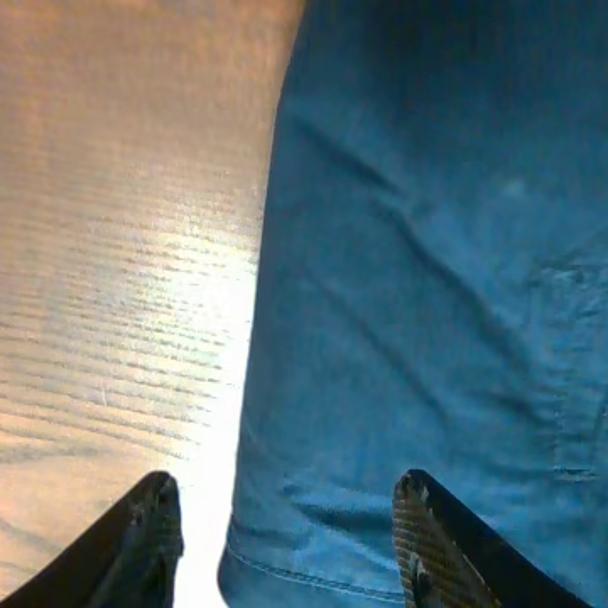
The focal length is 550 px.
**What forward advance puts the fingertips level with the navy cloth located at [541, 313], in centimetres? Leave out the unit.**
11.0

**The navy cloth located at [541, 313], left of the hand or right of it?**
right

